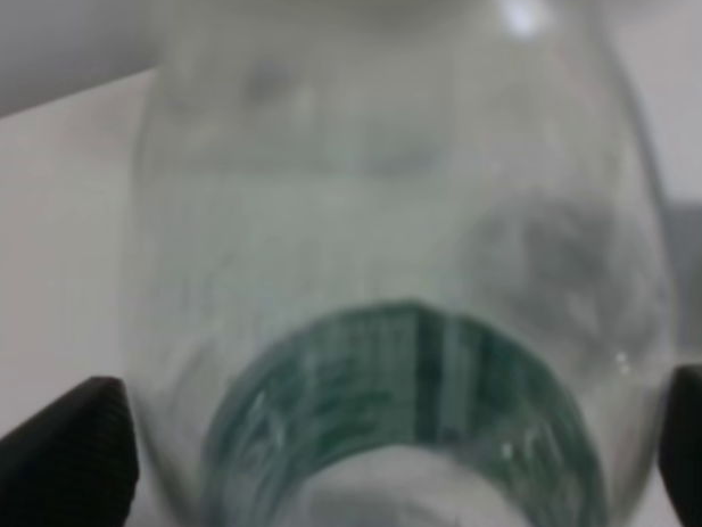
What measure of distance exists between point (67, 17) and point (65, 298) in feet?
0.67

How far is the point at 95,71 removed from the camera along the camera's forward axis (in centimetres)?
37.0

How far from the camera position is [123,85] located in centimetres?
32.6

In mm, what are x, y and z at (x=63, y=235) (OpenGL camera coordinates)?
(-99, 10, -239)

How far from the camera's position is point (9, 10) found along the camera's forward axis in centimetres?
34.7

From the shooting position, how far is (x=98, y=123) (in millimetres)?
299

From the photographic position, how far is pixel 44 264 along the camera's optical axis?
0.23m

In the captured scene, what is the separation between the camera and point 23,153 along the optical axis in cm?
27.9

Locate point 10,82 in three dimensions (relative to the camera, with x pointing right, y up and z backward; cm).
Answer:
(-17.6, 9.4, -35.9)

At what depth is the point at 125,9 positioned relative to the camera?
0.36 meters

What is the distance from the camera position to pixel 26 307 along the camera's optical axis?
0.21 m

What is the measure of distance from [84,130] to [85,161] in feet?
0.09

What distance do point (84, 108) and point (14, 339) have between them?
0.14 metres

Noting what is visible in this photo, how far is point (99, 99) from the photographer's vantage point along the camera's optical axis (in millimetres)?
315

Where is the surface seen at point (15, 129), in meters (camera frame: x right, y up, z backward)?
(-0.142, 0.057, -0.293)

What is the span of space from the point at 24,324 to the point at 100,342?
0.084ft
